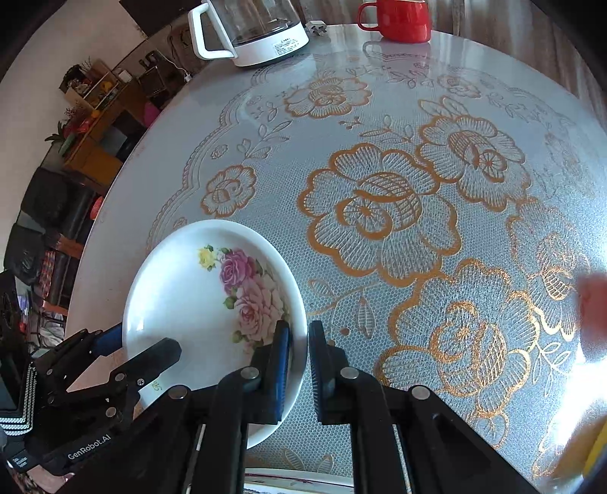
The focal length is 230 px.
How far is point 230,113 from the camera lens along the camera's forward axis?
233mm

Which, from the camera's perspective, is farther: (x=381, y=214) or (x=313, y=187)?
(x=313, y=187)

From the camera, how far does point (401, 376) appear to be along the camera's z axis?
0.112 meters

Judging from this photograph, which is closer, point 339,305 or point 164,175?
point 339,305

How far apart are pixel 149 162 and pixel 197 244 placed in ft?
0.715

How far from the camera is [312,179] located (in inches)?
6.56

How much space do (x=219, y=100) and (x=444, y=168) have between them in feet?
0.990

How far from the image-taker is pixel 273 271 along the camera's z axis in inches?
5.05

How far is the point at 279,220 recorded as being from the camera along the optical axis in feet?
0.536

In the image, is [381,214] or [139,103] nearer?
[381,214]

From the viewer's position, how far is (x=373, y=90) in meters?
0.183

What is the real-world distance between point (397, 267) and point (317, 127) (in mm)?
142

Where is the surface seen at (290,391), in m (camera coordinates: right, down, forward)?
(-0.004, 0.061, 0.102)

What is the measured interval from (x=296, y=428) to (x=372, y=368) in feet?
0.195

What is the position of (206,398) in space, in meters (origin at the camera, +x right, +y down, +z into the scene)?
(-0.032, 0.047, 0.068)

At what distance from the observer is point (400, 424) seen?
60mm

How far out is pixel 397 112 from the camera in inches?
6.52

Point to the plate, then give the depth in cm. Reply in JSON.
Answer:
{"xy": [197, 304], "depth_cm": 15.7}
